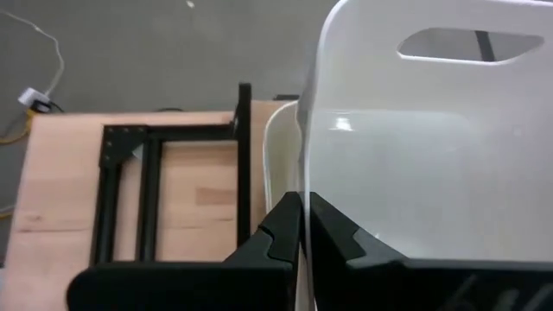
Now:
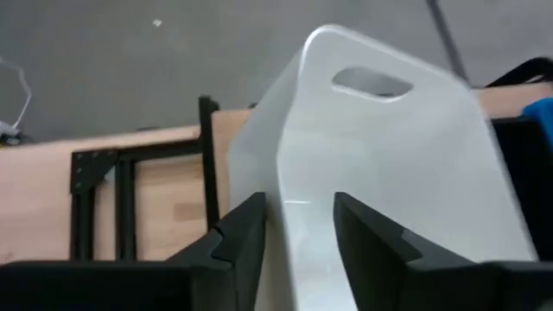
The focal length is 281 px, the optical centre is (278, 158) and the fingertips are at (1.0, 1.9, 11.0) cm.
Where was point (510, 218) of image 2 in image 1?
out of view
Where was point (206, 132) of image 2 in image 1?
[245, 120]
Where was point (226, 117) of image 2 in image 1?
[263, 107]
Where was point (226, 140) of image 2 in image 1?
[262, 130]
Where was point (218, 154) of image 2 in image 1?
[254, 143]
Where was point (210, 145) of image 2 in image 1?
[247, 134]
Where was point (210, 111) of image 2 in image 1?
[250, 98]
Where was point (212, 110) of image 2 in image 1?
[252, 98]
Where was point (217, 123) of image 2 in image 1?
[255, 112]
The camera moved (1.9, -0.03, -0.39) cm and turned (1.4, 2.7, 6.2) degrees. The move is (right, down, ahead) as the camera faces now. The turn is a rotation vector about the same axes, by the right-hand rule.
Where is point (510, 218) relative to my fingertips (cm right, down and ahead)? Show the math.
In image 1: out of view, so can't triangulate
Estimated depth ≈ 17.0 cm
Right of the camera ≈ 14.3 cm
Down from the camera ≈ 3.7 cm
From the fingertips = (right, down, depth) - fingertips = (14.3, 3.7, 17.0) - (1.0, 1.9, 11.0) = (13.3, 1.8, 6.0) cm
Would the fingertips close on that exact spot? no
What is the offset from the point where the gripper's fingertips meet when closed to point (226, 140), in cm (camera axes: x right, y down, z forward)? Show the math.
In image 1: (262, 130)
Lens distortion: small
Corrected for the turn = (262, 130) rotated by (-1.4, -2.7, -6.2) degrees = (246, 139)
Shift in x = 246 - 226 = 20 px
Pixels from centre = 246 - 278 = -32 px
Depth = (focal length * move right - pixels from centre * move ahead) / shift = (281 * 1.9 - (-32) * (-0.39)) / 20 = (533.9 - 12.48) / 20 = 521.42 / 20 = 26.1 cm
Right of the camera = (x - centre x) * depth / focal length = (226 - 278) * 26.1 / 281 = -4.8 cm
Down from the camera = (y - centre y) * depth / focal length = (140 - 158) * 26.1 / 281 = -1.7 cm
From the fingertips = (right, down, depth) - fingertips = (-4.8, -1.7, 26.1) - (1.0, 1.9, 11.0) = (-5.8, -3.6, 15.1) cm
Would the fingertips close on that exact spot? no
